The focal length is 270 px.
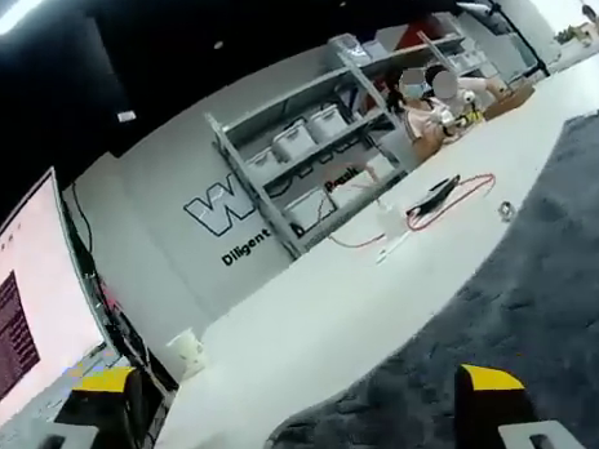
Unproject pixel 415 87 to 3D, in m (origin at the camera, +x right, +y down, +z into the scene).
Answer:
(0.681, -0.835, 1.382)

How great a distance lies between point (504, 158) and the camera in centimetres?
44.0

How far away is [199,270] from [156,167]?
1.044 m

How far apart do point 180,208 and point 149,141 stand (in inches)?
30.96

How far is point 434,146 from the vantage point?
4.440ft

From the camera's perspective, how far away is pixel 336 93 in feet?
8.573

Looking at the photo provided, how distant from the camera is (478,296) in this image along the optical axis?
0.177 m

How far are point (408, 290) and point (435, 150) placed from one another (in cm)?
136.2

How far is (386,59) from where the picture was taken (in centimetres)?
230.6

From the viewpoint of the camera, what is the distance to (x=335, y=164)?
2.667 m

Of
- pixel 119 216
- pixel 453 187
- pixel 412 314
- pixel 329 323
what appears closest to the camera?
pixel 412 314

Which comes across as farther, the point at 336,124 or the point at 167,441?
the point at 336,124

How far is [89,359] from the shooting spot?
0.153 metres

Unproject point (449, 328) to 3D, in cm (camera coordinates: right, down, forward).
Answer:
(11.2, 7.4, 16.9)

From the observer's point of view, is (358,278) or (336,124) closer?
(358,278)

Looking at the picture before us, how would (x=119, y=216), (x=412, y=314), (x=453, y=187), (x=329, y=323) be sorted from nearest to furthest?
(x=412, y=314)
(x=329, y=323)
(x=453, y=187)
(x=119, y=216)

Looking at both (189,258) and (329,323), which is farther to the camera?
(189,258)

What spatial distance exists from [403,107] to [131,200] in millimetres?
2260

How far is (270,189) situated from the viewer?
2410mm

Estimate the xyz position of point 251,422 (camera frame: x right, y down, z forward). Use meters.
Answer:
(-0.047, 0.190, 0.211)

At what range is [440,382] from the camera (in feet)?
0.423

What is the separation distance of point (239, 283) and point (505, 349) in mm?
2291

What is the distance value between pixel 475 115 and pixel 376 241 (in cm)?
123.1
